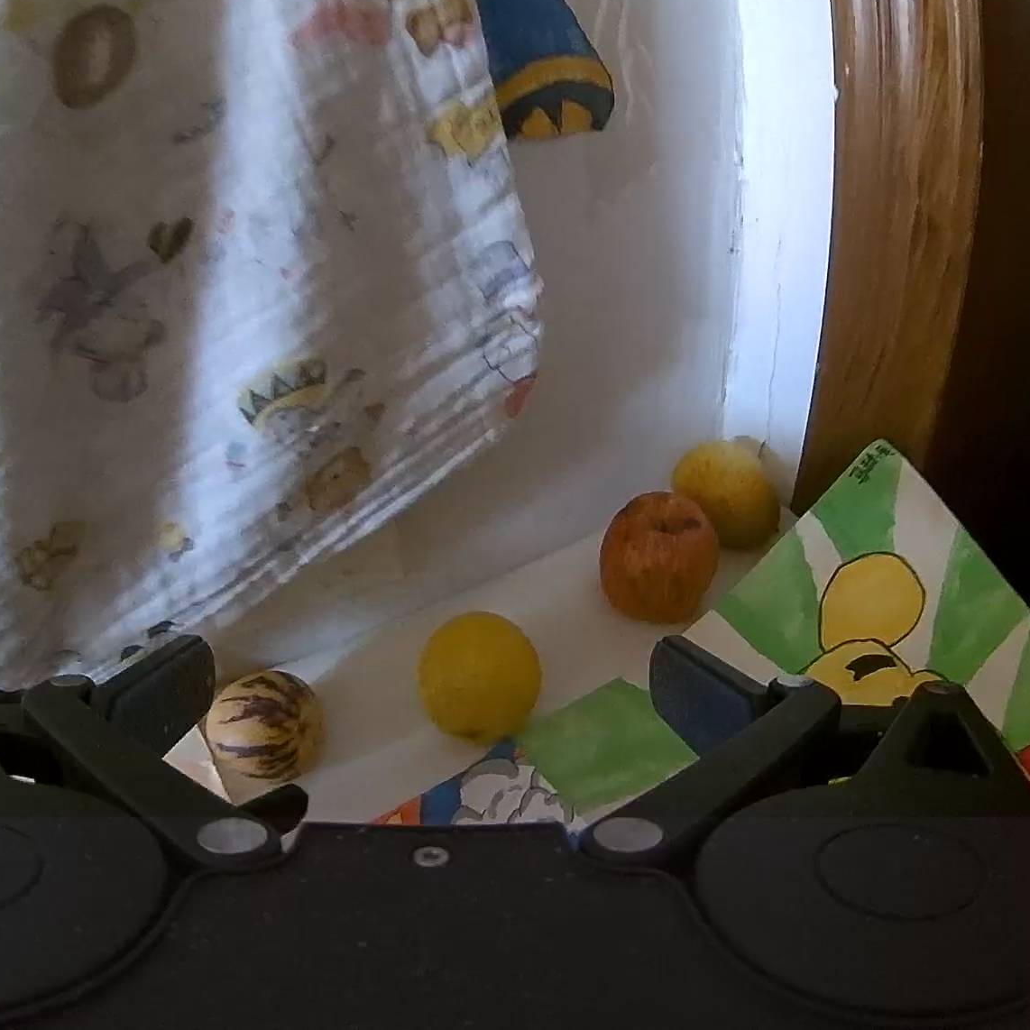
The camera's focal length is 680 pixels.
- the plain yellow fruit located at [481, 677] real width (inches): 2.2
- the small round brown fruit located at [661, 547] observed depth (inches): 12.6
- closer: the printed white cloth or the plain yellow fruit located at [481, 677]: printed white cloth
